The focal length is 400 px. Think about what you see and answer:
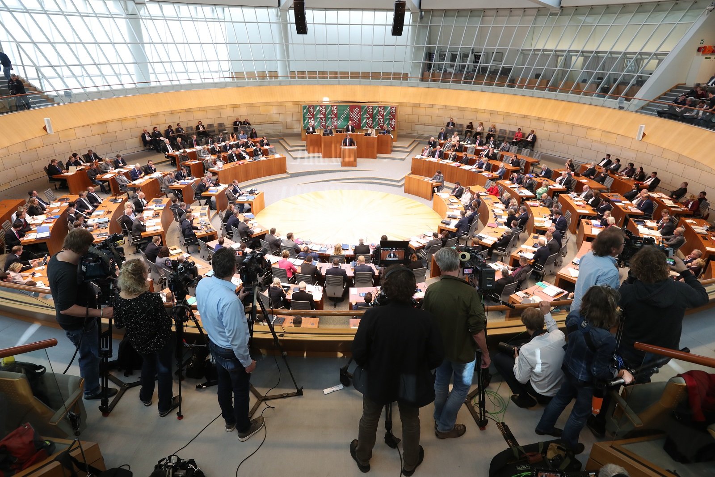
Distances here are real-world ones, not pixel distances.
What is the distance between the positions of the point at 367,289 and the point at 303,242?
3778mm

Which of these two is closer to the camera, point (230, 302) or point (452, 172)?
point (230, 302)

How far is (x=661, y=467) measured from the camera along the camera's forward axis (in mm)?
2908

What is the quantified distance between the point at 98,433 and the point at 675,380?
482cm

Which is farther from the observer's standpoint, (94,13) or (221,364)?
(94,13)

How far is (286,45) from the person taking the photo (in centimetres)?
2441

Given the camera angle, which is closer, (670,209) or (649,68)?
(670,209)

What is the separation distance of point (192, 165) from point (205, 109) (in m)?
6.81

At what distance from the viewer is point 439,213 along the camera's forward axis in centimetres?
1530

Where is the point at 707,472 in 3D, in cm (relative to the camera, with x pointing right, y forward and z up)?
(238, 273, -159)

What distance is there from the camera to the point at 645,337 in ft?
12.0

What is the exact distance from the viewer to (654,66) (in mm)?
16594

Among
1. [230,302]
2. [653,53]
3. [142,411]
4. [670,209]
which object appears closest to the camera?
[230,302]

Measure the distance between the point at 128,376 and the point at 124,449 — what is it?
1.04 meters

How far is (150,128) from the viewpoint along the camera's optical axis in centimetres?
2011

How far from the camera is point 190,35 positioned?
2202 centimetres

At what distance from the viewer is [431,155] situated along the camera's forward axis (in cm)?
1928

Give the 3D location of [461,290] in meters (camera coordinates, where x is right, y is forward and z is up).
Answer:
(0.83, 3.18, -0.41)

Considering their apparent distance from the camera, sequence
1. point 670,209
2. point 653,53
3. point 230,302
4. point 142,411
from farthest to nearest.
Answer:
1. point 653,53
2. point 670,209
3. point 142,411
4. point 230,302

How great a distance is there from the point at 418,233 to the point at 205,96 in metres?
14.1

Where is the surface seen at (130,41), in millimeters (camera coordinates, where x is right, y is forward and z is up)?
(-11081, 19594, 9596)

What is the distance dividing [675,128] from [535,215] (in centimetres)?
583

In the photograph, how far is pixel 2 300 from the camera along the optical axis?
480 cm
